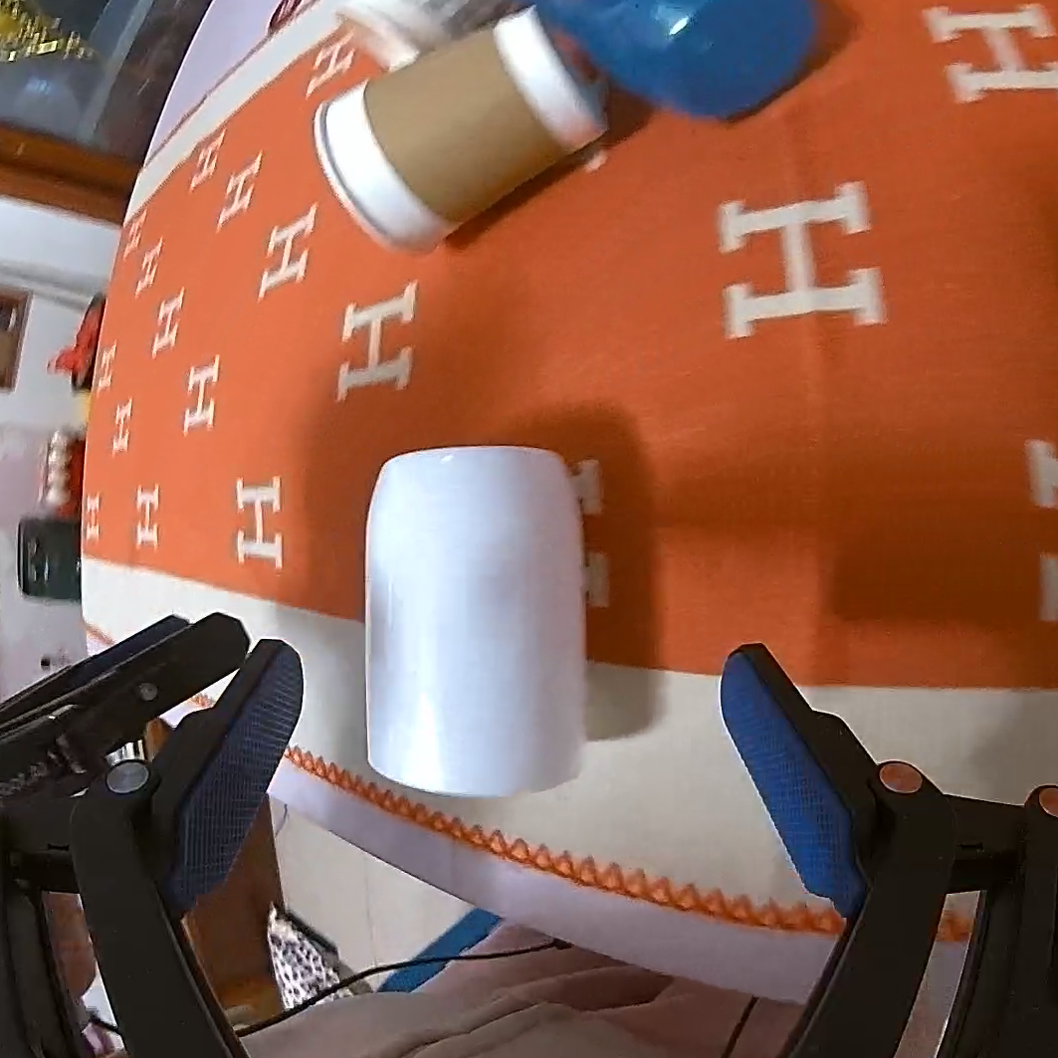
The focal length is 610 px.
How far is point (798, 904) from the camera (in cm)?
13.6
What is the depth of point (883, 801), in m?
0.067
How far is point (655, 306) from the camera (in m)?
0.181
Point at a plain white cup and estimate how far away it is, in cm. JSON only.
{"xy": [474, 535], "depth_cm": 15.1}
